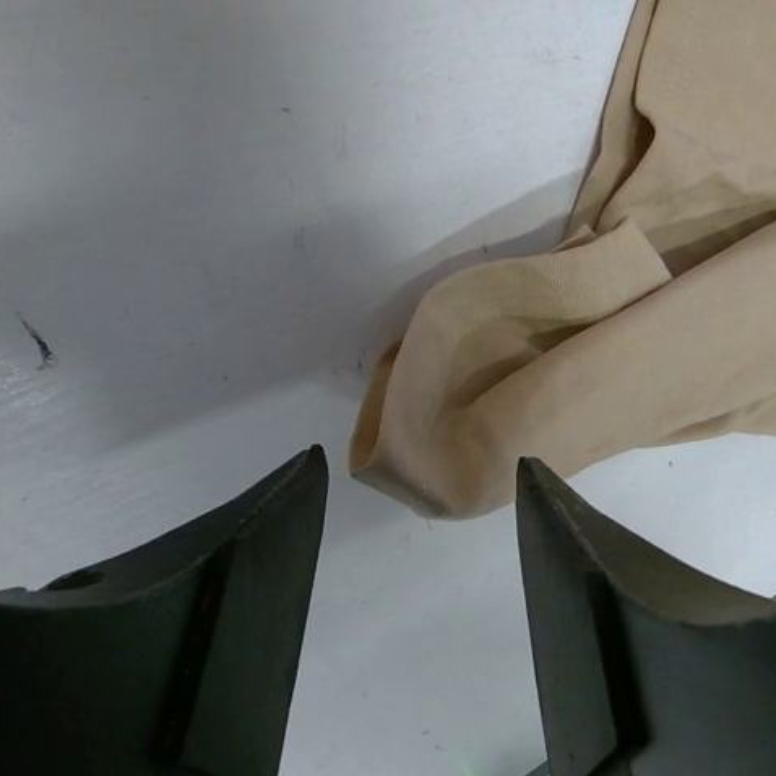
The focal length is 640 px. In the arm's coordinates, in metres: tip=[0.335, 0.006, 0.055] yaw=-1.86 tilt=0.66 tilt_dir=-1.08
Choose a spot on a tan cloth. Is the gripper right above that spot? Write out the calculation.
Tan cloth: pixel (760, 268)
Spot straight below the gripper: (350, 393)
Offset right in the picture ≈ 0.142 m
Offset up in the picture ≈ 0.027 m
Picture right, in the arm's axes = (cos(yaw), sin(yaw)) = (cos(-1.86), sin(-1.86)) = (-0.285, -0.958)
Picture up, in the arm's axes = (-sin(yaw), cos(yaw)) = (0.958, -0.285)
Move = offset right * picture right + offset up * picture up = 0.142 * (-0.285, -0.958) + 0.027 * (0.958, -0.285) = (-0.015, -0.144) m
Goal = tip + move = (0.335, 0.006) + (-0.015, -0.144) = (0.320, -0.138) m
Distance to move = sqrt((-0.015)^2 + (-0.144)^2) = 0.145 m
Lined up (within 0.02 m)? 0.145 >= 0.02, so no
